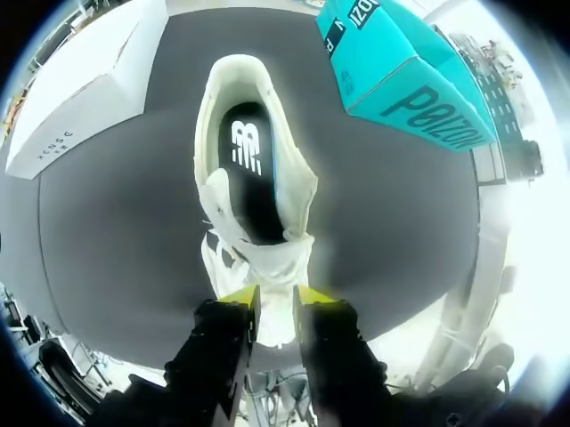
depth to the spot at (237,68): 0.108 m.
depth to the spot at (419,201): 0.280 m.
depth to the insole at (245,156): 0.176 m.
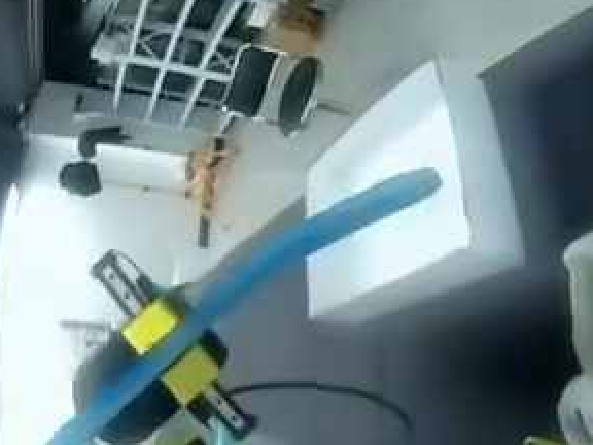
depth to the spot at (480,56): 1.658 m.
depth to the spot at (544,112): 0.475 m.
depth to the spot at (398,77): 2.194 m.
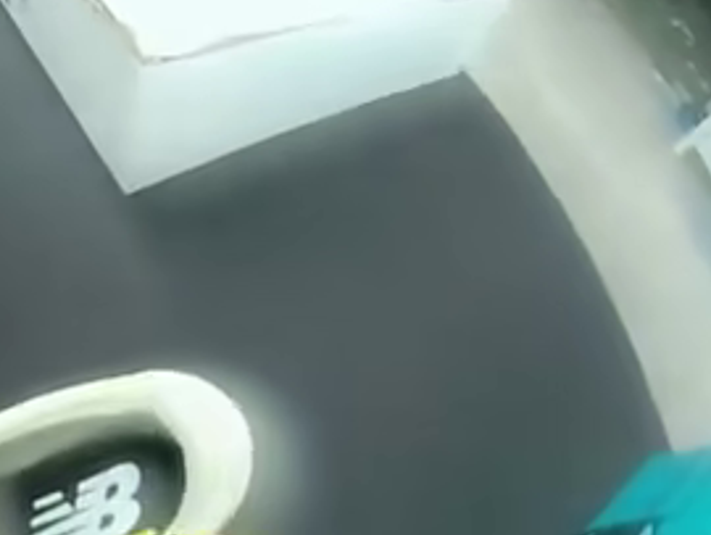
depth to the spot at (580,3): 2.556 m.
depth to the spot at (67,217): 0.259 m.
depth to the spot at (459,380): 0.315 m.
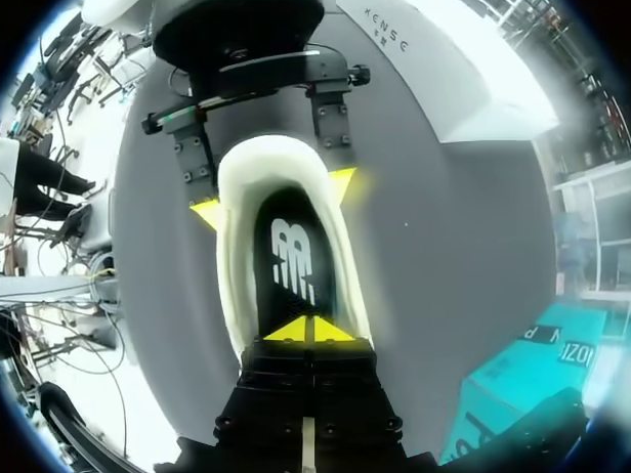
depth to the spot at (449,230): 0.199 m.
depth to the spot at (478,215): 0.204 m.
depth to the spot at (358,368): 0.072 m.
